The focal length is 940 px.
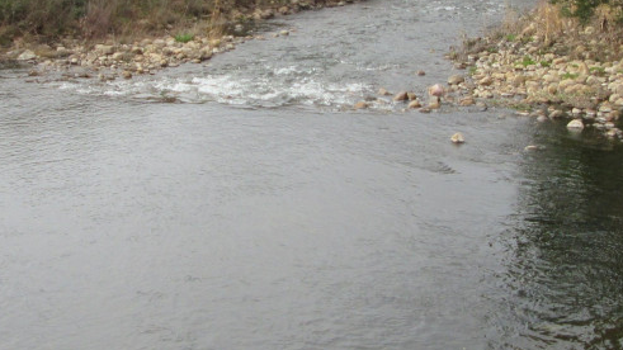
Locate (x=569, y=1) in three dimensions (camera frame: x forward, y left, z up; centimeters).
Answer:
(2193, -607, 409)

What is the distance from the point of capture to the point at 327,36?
2692 centimetres

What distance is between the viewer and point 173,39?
25146mm

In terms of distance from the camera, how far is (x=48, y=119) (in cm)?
1723

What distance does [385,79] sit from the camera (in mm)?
20507

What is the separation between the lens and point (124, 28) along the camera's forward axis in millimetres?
25846

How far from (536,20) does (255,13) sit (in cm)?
1021

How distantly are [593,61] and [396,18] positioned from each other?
1029 centimetres

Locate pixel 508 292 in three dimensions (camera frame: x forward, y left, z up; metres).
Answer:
(9.93, -2.06, -1.22)

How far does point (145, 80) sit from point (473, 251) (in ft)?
38.4

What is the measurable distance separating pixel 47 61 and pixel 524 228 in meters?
15.1

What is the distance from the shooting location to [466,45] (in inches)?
931

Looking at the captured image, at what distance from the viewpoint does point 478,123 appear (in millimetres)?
16843

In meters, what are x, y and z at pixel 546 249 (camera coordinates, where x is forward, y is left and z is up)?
(11.10, -2.76, -0.86)

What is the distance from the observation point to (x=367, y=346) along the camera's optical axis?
28.8 ft

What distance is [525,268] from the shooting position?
10541mm
